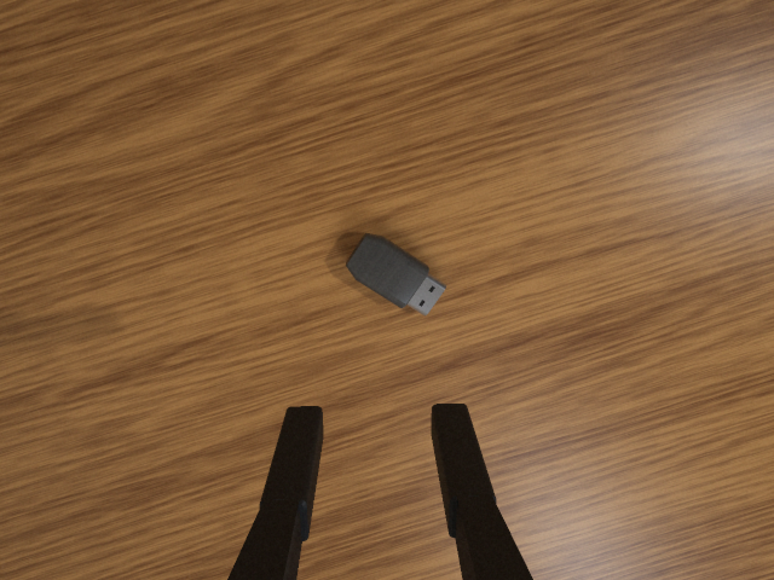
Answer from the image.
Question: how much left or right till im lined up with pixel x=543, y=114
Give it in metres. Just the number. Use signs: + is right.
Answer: 0.063

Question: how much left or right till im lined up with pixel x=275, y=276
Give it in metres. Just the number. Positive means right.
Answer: -0.039

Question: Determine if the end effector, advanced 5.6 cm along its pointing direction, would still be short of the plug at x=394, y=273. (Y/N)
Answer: Y

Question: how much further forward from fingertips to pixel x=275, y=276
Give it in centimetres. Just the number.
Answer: 10.2

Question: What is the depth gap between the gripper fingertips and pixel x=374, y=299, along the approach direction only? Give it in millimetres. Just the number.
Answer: 103

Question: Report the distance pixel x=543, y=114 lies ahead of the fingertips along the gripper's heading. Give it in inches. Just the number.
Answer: 4.3

